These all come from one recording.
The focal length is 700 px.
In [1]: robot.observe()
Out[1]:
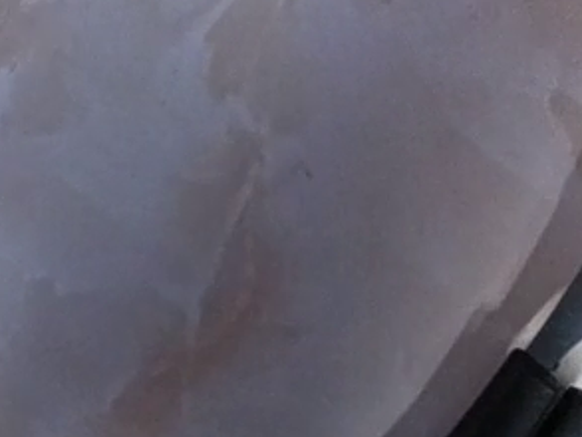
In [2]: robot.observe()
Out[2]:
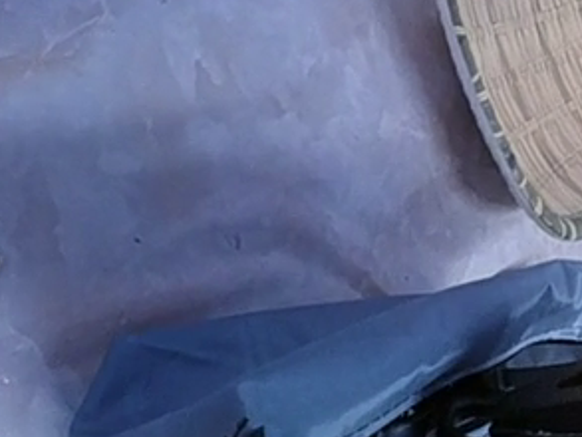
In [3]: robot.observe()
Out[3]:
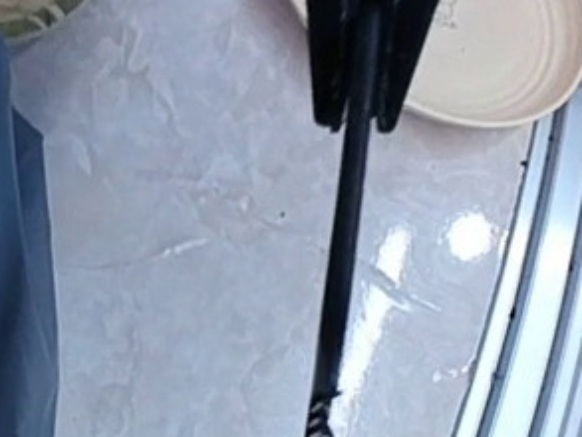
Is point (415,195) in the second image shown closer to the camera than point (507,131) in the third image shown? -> Yes.
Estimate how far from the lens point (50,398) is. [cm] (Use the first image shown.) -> 9.4 cm.
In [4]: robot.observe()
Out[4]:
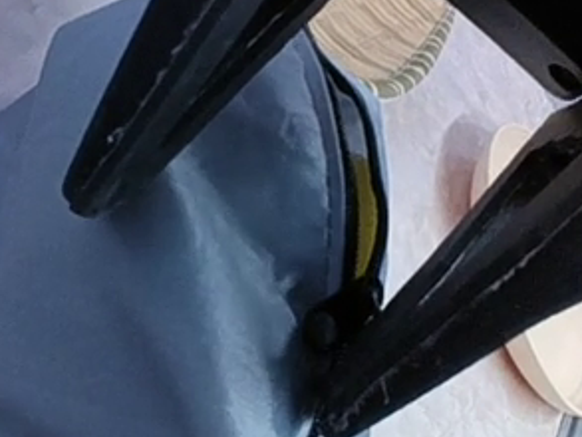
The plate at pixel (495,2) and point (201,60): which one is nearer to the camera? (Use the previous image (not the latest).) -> Point (201,60).
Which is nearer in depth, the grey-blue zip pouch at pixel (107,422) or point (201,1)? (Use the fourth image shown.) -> Point (201,1).
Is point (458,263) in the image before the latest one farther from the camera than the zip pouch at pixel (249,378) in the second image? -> Yes.
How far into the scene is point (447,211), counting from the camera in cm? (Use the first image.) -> 8.6 cm.
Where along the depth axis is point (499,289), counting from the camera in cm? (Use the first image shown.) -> 8.7 cm.
